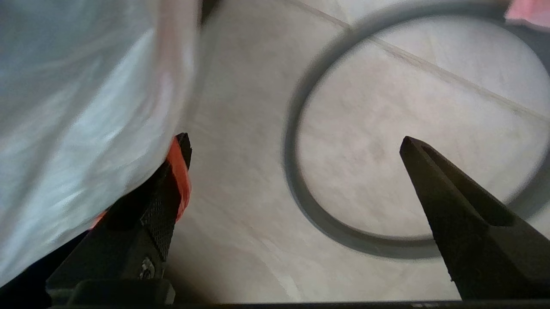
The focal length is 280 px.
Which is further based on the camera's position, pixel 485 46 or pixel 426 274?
pixel 426 274

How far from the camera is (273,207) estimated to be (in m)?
0.34

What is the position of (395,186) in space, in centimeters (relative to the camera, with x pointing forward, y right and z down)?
(30.6, 13.2, 3.4)

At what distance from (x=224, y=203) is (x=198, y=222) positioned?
0.05 metres

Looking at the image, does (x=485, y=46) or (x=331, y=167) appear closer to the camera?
(x=485, y=46)

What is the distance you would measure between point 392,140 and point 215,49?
195 millimetres

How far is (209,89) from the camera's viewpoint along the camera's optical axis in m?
0.28

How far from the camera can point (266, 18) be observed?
0.792 feet

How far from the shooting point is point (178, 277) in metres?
0.41

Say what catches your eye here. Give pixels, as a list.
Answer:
- full bag (86, 107)

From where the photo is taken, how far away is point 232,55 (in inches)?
10.26

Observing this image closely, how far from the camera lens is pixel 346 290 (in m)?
0.38

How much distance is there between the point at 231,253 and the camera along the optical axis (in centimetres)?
38.3

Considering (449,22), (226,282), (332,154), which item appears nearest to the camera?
(449,22)

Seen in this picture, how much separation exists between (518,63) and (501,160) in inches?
3.72

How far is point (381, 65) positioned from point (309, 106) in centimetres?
7.5

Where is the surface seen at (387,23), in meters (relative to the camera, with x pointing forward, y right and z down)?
(0.230, 0.093, -0.111)

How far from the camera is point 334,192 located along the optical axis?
31.9cm
